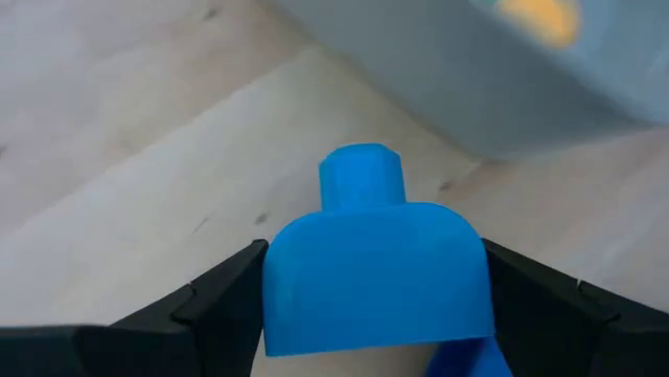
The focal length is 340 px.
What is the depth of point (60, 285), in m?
0.14
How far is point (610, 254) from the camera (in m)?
0.16
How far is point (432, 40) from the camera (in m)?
0.11
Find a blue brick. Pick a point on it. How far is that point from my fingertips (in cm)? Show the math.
Where the fingertips would meet: pixel (368, 251), depth ≈ 11.0 cm
Blue brick: pixel (373, 271), depth ≈ 9.0 cm
Forward = object depth - fingertip depth = 9.0 - 11.0 = -2.0 cm
Right of the fingertips ≈ 0.0 cm
Down from the fingertips ≈ 0.2 cm
Distance = √(forward² + right² + down²) = √((-2.0)² + 0.0² + 0.2²) = 2.0 cm
